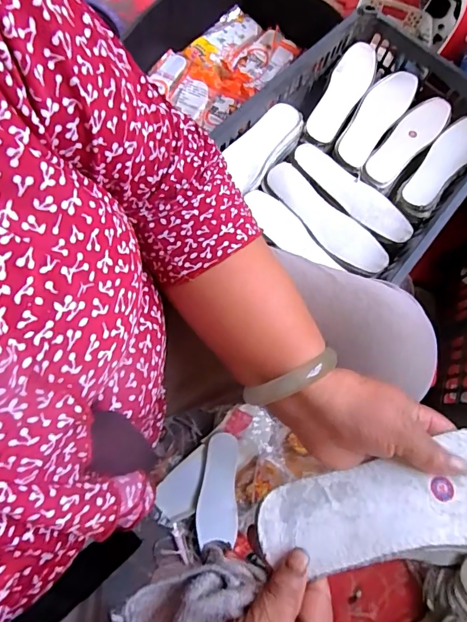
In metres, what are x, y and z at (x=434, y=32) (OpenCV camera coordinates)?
(0.529, -0.733, 0.991)

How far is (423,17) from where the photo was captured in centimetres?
91.5

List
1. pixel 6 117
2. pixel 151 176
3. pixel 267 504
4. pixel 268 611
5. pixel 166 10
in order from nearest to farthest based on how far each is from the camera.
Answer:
1. pixel 6 117
2. pixel 151 176
3. pixel 268 611
4. pixel 267 504
5. pixel 166 10

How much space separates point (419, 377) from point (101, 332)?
0.817ft

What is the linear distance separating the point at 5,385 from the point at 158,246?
0.156m

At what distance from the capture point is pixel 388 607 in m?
0.780

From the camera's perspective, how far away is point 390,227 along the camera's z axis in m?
0.670

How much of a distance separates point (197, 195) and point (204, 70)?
73.8 cm

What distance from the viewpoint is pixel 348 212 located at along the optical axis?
682mm

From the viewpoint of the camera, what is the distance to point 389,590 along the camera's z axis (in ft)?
2.583

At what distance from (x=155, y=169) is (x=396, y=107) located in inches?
26.19

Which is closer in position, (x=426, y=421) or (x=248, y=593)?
(x=248, y=593)

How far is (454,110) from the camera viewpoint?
727mm

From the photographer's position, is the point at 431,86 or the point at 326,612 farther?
the point at 431,86

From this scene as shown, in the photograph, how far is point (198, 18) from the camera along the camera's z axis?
89.0cm

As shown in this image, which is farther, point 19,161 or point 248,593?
point 248,593

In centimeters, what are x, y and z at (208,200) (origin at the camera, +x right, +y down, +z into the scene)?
(-1.9, -8.6, 31.4)

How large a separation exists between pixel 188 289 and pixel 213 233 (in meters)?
0.046

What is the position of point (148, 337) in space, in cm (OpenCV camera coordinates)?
(-6.0, 1.3, 32.2)

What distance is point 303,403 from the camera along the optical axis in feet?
1.064

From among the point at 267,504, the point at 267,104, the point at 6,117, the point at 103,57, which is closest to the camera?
the point at 6,117

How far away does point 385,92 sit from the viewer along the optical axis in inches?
29.05

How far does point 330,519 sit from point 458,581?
1.839ft
